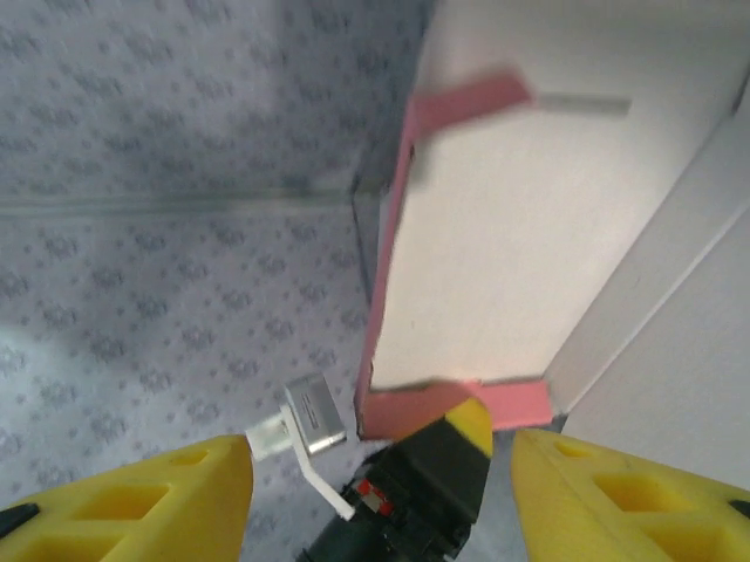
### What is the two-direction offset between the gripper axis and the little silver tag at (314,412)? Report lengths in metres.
Left: 0.036 m, down: 0.106 m

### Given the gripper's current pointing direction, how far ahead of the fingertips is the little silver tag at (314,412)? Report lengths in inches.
5.3 in

